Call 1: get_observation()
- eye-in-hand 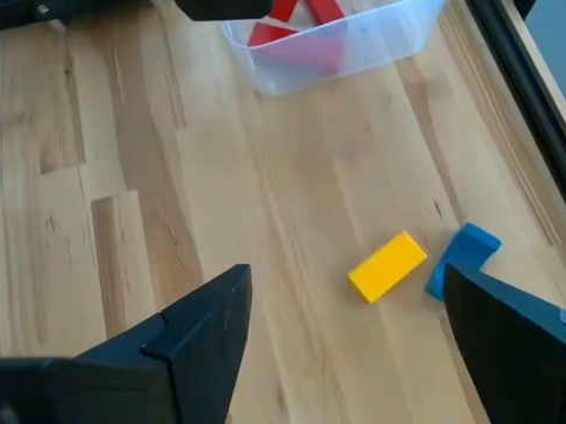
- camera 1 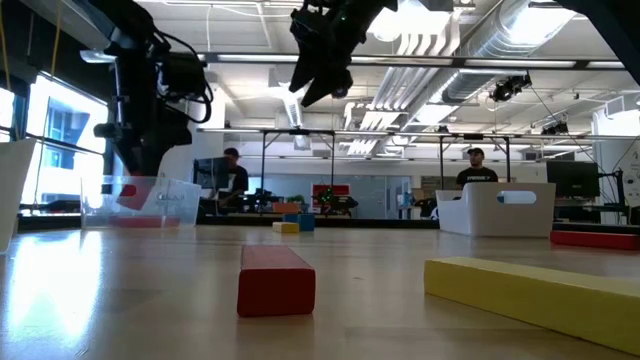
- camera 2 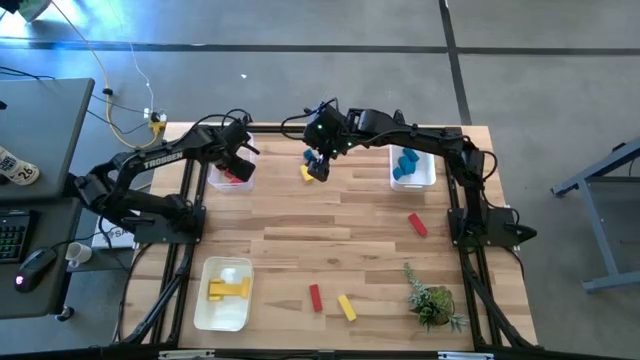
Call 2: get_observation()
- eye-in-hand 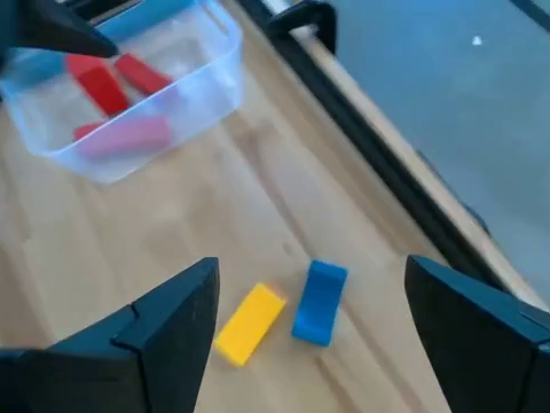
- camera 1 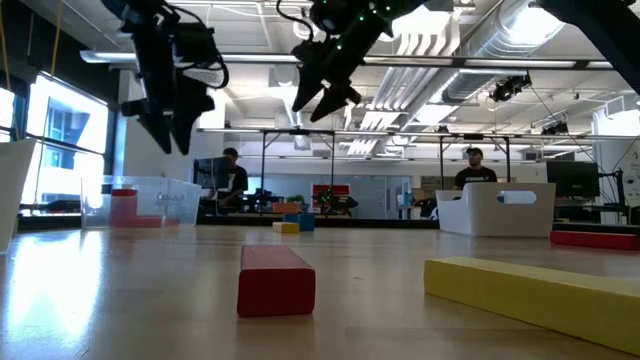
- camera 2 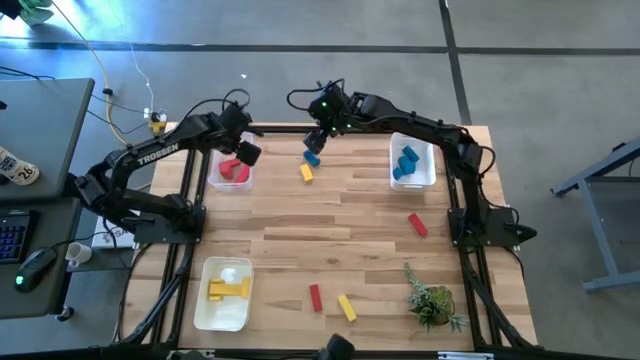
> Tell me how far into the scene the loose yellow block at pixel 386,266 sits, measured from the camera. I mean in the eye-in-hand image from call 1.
12.0 inches.
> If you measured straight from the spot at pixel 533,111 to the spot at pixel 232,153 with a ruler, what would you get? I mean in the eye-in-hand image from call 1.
10.9 inches.
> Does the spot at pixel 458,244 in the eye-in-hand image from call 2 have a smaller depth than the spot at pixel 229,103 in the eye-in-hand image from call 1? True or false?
True.
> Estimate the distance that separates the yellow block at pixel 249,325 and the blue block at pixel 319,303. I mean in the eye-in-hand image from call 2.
2.3 inches.
